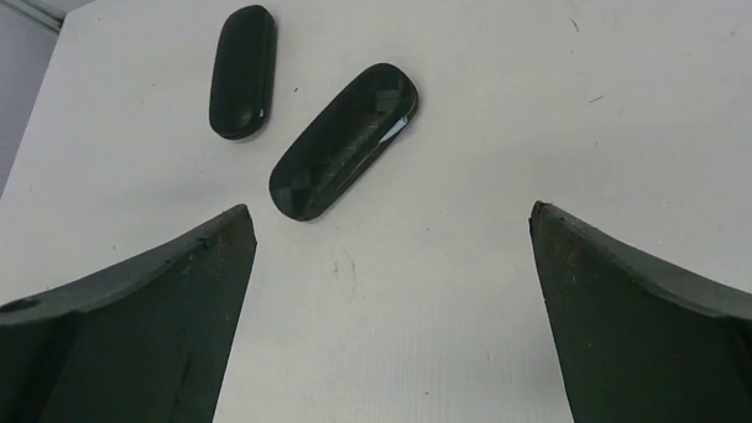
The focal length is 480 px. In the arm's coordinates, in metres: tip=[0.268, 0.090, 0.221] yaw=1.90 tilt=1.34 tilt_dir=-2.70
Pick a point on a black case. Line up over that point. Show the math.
Black case: pixel (369, 113)
Going straight down, the gripper lands at: (535, 300)
Offset right in the picture ≈ -0.115 m
Offset up in the picture ≈ 0.160 m
Picture right, in the arm's axes = (cos(yaw), sin(yaw)) = (cos(1.90), sin(1.90)) = (-0.323, 0.946)
Picture up, in the arm's axes = (-sin(yaw), cos(yaw)) = (-0.946, -0.323)
Move = offset right × picture right + offset up × picture up = -0.115 × (-0.323, 0.946) + 0.160 × (-0.946, -0.323) = (-0.114, -0.160) m
New position = tip + move = (0.268, 0.090) + (-0.114, -0.160) = (0.154, -0.070) m
Distance to move = √((-0.114)² + (-0.160)²) = 0.196 m
Lined up to begin with (within 0.02 m)? 0.196 ≥ 0.02, so no
